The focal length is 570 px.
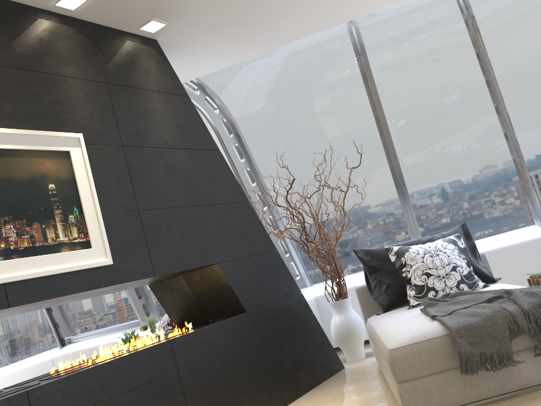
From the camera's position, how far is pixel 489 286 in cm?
424

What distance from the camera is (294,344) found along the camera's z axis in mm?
4595

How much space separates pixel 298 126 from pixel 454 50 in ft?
5.95

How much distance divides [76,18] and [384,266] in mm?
2932

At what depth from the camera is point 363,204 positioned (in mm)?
6350

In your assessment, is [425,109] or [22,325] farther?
[425,109]

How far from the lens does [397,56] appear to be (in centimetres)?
590

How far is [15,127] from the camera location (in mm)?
3141

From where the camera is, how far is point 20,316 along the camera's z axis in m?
3.26

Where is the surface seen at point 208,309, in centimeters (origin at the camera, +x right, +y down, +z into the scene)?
(-48, 81, 439)

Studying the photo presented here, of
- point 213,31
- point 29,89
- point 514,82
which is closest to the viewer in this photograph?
point 29,89

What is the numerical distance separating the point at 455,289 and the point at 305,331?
1302 millimetres

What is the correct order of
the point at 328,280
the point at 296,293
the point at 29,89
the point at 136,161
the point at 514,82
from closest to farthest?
the point at 29,89 < the point at 136,161 < the point at 296,293 < the point at 514,82 < the point at 328,280

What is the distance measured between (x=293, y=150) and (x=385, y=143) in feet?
3.33

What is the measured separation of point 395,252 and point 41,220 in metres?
2.66

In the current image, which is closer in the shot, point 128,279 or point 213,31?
point 128,279

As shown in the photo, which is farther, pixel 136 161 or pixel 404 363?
pixel 136 161

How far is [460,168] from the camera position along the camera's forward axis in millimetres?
6062

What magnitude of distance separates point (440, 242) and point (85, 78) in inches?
113

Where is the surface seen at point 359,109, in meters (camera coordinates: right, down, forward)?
(0.96, -1.01, 6.12)

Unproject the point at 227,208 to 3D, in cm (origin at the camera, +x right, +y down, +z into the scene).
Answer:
(-33, 4, 441)

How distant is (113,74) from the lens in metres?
3.85

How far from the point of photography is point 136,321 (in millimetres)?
3885
